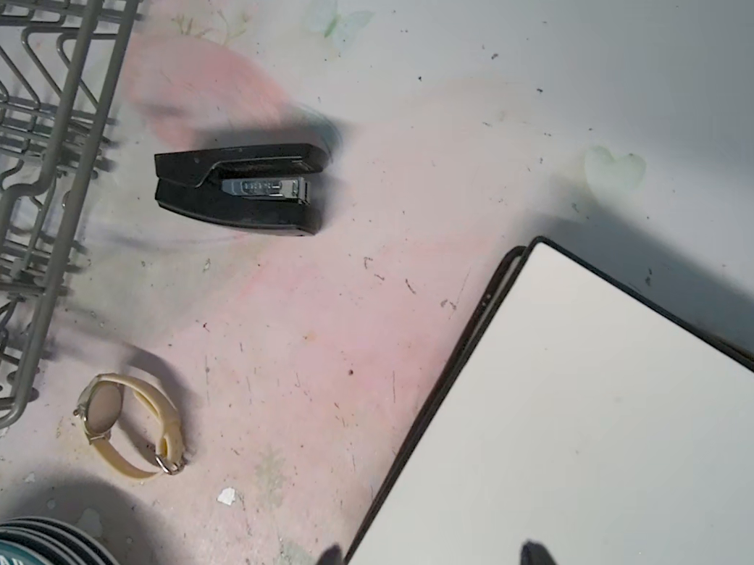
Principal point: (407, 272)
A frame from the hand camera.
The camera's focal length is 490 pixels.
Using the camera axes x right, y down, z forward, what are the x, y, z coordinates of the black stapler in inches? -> (-4.3, -2.1, 11.6)
